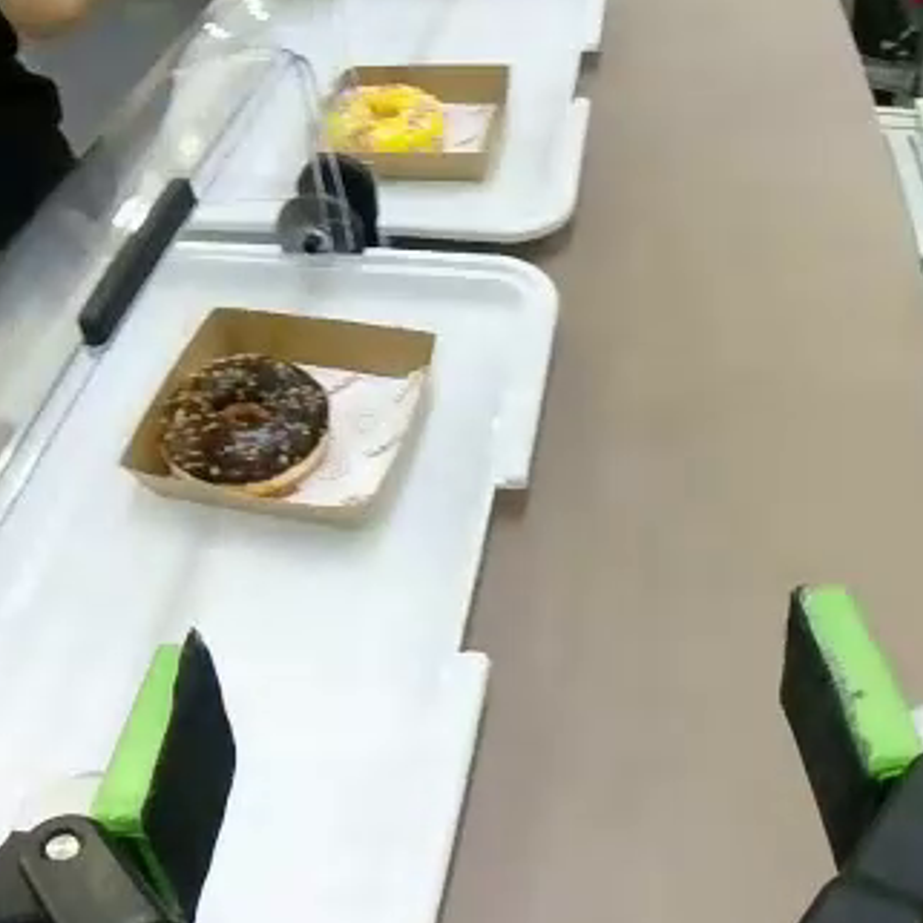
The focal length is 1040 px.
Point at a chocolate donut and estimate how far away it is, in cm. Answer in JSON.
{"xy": [242, 421], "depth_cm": 55.5}
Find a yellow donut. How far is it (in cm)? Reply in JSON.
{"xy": [386, 119], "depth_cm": 77.6}
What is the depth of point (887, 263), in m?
0.655
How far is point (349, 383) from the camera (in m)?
0.596
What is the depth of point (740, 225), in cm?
69.6
